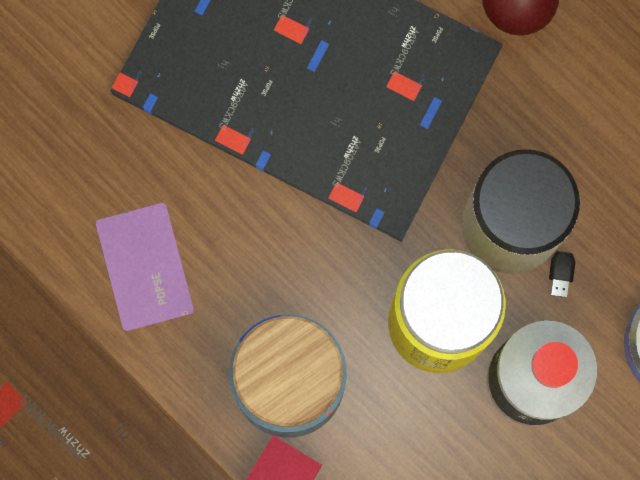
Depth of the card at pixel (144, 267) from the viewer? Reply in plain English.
Somewhere near 1.48 m.

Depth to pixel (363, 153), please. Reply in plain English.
Looks like 1.49 m.

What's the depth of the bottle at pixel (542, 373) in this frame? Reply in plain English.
I'd say 1.33 m.

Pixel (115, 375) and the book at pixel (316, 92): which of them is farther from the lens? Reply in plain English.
The more distant is pixel (115, 375).

